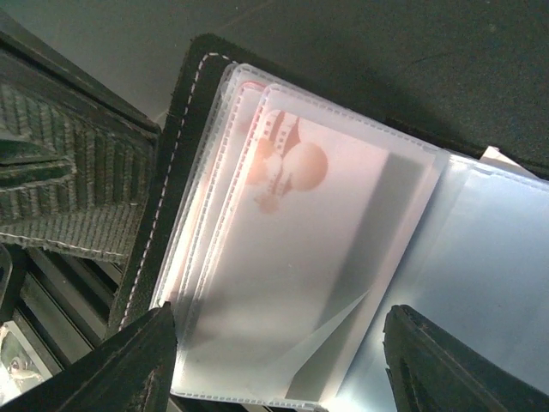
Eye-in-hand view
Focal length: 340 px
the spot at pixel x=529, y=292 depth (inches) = 3
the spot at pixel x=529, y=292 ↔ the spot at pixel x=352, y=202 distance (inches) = 2
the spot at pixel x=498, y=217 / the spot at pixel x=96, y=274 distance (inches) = 8
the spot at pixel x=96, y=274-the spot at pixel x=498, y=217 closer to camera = spot at pixel x=498, y=217
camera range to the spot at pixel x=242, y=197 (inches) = 3
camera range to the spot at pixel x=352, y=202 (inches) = 4
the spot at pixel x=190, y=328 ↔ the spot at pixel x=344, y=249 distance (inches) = 2
